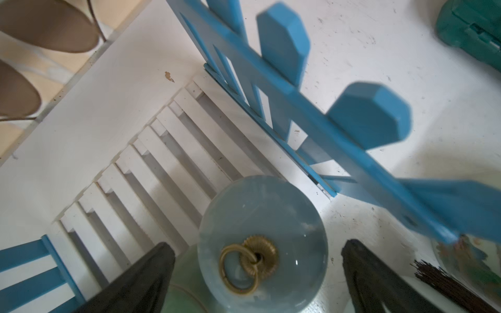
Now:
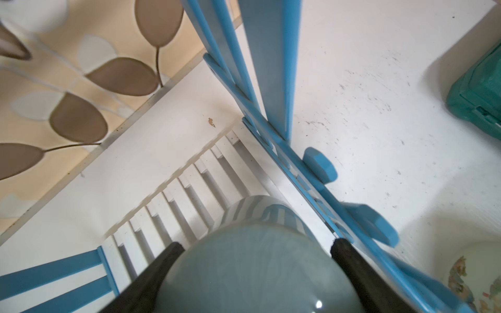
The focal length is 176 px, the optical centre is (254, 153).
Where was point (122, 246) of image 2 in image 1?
[73, 231]
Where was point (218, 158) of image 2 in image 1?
[179, 116]
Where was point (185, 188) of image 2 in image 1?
[143, 155]
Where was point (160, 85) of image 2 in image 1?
[101, 39]
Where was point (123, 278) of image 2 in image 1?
[79, 267]
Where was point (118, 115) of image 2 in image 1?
[52, 80]
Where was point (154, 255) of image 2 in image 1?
[114, 238]
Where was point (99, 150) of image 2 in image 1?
[34, 125]
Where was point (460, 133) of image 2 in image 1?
[450, 61]
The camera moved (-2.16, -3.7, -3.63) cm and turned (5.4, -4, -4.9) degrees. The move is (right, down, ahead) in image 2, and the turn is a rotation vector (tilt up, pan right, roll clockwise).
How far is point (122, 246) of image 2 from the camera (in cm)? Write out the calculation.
Match in image 1: (73, 231)
Lens distortion: small, but non-square pixels can throw off triangulation
Estimated depth ~ 26.7 cm
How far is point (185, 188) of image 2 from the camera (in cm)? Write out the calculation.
Match in image 1: (143, 155)
Lens distortion: small
Without the rotation = (143, 155) rotated by (-5.4, 4, 4.9) degrees = (159, 163)
Shift in x = 159 - 185 = -26 px
Pixels from centre = 159 - 254 = -95 px
Depth = (focal length * move right - pixels from centre * move ahead) / shift = (176 * (-2.16) - (-95) * (-3.63)) / (-26) = (-380.16 - 344.85) / (-26) = -725.01 / (-26) = 27.9 cm
